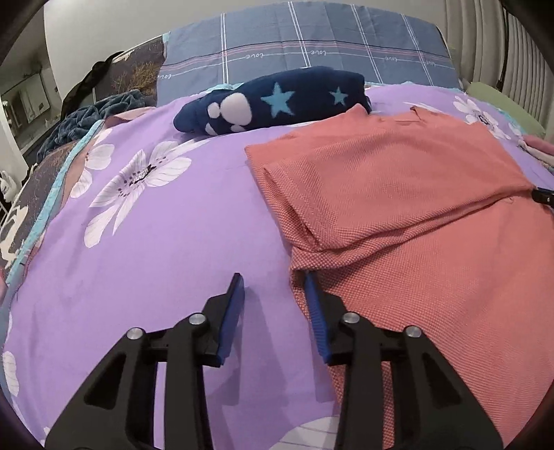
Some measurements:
How far does pixel (289, 142) lie from the point of view of this shot? A rough figure will do. Answer in a sentence. The depth is 8 inches.
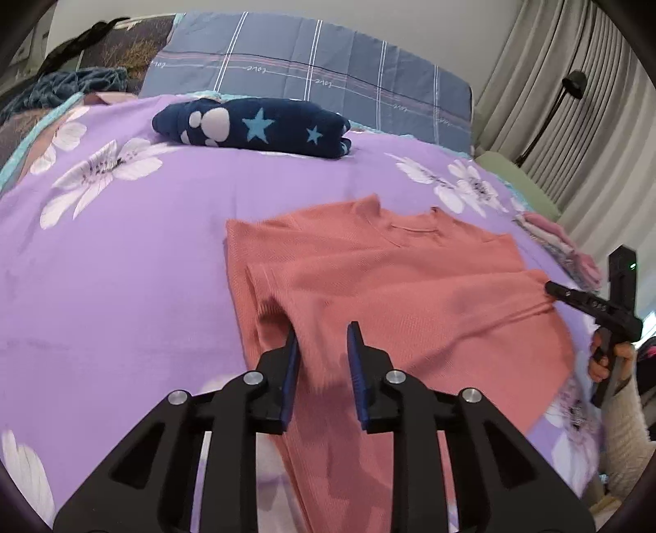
How far does pixel (244, 346) lie from the point of view of this shot? A rough figure will do. Answer in a sentence. The depth is 6 inches.
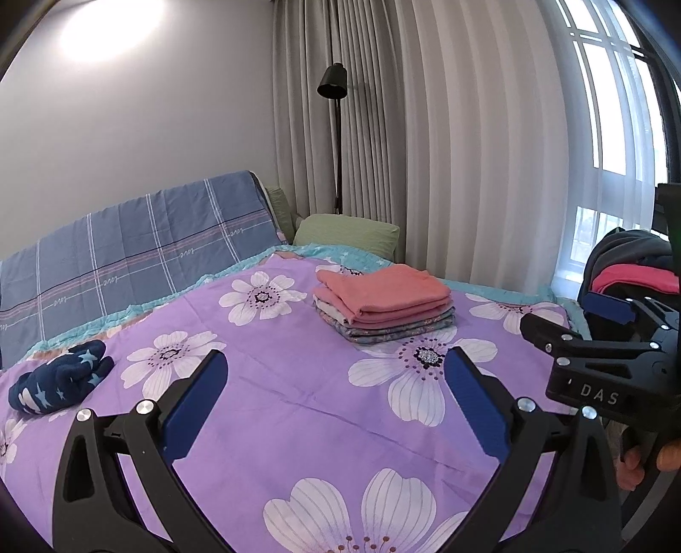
How far does pixel (259, 409) lie from the point of view of this shot? A rough figure will do. Answer in a sentence. The depth is 12 inches.
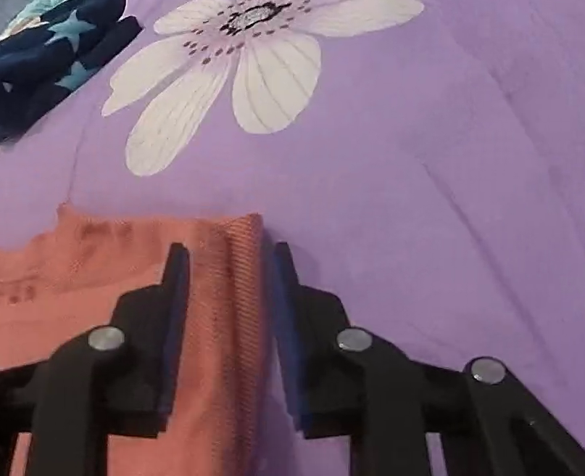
How far does pixel (480, 125) lie from the point of view of this shot? A rough figure will do. Answer in a sentence. The depth is 7 inches.
